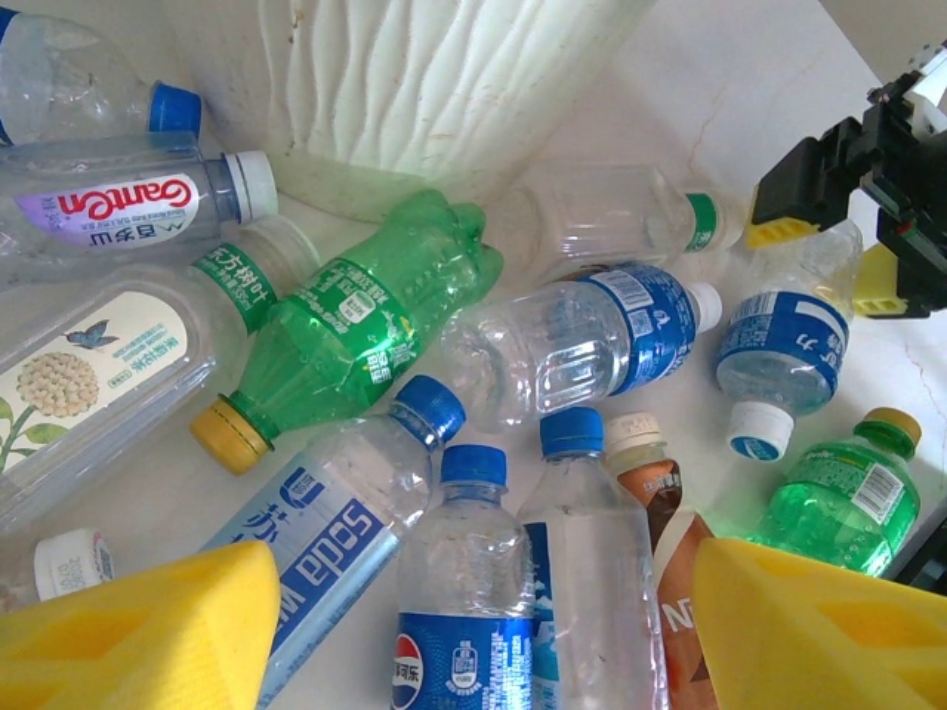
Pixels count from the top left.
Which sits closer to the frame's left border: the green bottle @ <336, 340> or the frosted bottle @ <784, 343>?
The green bottle
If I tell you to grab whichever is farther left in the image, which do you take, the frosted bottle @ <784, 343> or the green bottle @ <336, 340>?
The green bottle
